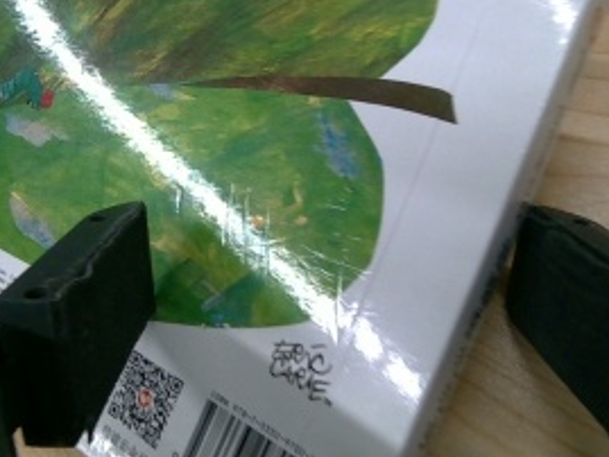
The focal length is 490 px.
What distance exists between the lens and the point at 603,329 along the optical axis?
2.70 inches

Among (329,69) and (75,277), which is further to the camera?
(329,69)

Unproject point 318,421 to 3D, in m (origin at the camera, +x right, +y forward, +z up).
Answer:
(0.002, 0.078, -0.030)

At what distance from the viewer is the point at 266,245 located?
0.280ft

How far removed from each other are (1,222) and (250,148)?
56 millimetres

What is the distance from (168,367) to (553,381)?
73mm

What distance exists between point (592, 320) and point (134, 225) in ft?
0.23

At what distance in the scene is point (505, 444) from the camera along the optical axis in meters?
0.09

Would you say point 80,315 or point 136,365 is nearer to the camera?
point 80,315

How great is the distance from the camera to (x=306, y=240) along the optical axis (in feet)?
0.28

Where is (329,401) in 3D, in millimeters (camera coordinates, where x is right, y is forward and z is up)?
(4, 78, -27)

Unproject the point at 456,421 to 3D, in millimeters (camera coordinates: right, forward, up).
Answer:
(30, 99, -38)

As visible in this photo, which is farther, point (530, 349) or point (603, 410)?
point (530, 349)

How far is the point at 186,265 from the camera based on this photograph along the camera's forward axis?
3.51 inches

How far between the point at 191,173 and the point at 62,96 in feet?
0.12

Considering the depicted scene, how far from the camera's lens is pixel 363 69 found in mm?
86

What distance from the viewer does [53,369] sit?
6.1 centimetres

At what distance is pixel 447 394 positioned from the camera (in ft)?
0.31

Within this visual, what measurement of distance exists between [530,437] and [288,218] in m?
0.06

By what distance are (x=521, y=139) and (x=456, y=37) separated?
0.02 m

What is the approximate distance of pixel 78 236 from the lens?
0.250 ft
